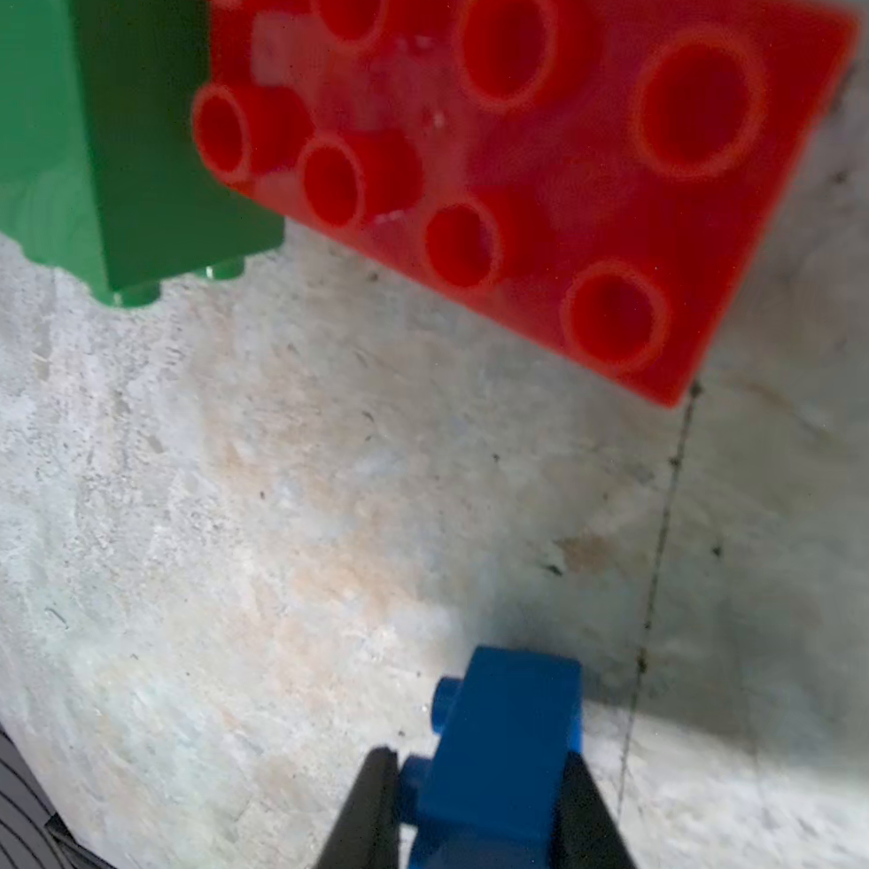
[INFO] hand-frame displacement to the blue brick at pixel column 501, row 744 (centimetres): right: 0.5, up: 1.0, back: 0.3
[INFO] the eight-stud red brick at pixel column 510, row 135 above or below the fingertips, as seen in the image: above
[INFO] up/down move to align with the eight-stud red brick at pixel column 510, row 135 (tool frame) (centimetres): up: 8.6
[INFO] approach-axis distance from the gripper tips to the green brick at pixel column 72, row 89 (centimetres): 1.0
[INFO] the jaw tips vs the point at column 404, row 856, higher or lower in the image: higher
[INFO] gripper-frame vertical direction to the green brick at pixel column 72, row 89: up
